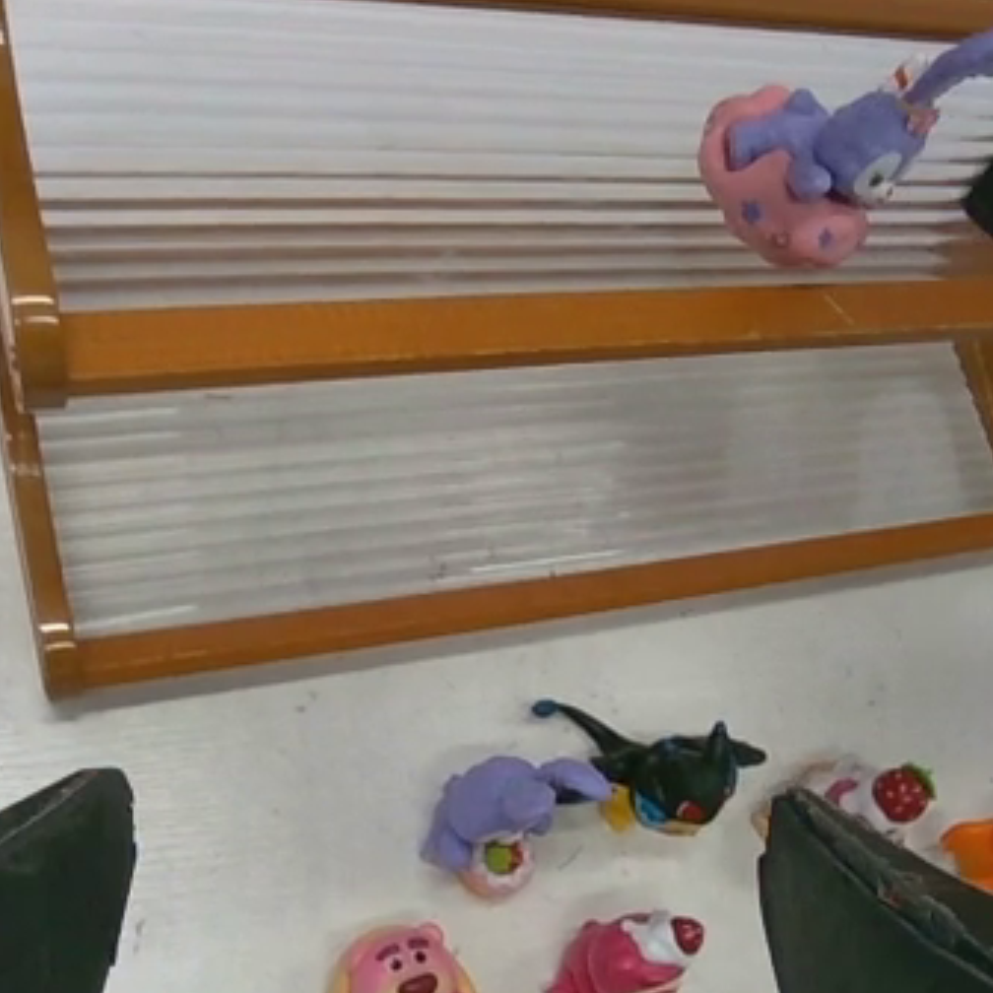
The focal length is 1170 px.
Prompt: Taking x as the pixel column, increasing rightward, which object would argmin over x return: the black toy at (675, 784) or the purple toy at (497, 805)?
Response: the purple toy

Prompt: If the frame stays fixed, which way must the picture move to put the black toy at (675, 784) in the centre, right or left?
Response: left

